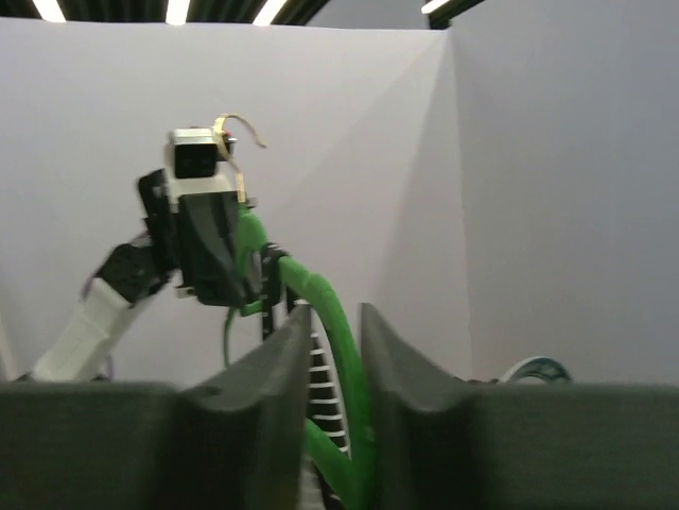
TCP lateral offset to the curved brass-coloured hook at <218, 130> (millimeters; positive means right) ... -113
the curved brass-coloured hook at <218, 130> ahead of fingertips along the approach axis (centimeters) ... 25.9
